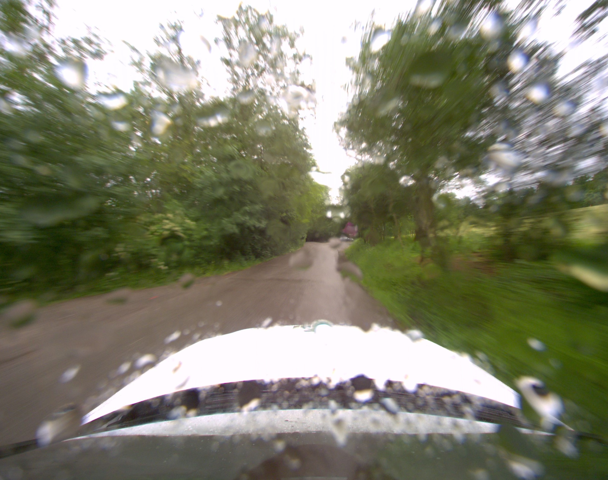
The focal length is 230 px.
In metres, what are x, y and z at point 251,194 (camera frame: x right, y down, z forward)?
(-3.21, -2.48, 12.95)

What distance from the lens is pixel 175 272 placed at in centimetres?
1055

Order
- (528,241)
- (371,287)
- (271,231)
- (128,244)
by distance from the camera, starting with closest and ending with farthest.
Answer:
(528,241) < (371,287) < (128,244) < (271,231)

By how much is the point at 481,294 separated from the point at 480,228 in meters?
2.99

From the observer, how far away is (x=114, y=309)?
6.32 meters

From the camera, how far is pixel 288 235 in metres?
23.2

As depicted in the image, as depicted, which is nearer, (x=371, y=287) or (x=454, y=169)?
(x=454, y=169)

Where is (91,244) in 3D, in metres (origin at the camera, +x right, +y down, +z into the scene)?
(-9.48, 0.24, 9.96)

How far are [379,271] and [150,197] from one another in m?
10.9

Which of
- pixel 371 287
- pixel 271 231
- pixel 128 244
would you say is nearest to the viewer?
pixel 371 287

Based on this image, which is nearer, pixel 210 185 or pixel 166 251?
pixel 166 251

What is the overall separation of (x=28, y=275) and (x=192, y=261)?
5286 mm

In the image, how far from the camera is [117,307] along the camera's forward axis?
21.2 feet

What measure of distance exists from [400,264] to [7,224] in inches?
513

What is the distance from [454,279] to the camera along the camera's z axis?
17.1 feet

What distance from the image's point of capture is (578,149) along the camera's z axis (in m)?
4.73

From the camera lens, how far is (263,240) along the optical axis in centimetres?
1571

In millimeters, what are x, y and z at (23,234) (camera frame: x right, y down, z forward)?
(-8871, -136, 7083)

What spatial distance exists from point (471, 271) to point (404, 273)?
91.3 inches

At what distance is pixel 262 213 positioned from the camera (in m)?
15.0

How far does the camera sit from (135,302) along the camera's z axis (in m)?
6.88

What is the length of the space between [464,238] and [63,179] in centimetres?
1572
